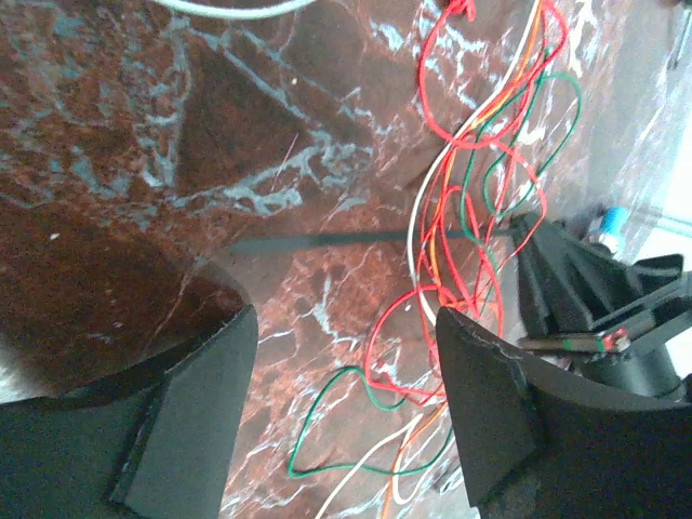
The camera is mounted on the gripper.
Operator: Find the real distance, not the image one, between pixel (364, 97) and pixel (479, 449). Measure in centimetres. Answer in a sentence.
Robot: Measured point to point, pixel (364, 97) and pixel (479, 449) are 11.4 centimetres apart.
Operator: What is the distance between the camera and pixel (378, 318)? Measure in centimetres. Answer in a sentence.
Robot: Looking through the camera, pixel (378, 318) is about 21.2 centimetres away.
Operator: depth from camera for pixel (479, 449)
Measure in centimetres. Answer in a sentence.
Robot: Seen from the camera, pixel (479, 449) lies at a depth of 10.4 centimetres.
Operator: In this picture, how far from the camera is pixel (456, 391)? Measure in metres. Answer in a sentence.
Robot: The distance between the lens and pixel (456, 391) is 0.124 metres.
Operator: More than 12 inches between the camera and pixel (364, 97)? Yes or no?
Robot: no
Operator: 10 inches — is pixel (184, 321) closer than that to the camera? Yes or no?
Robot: yes
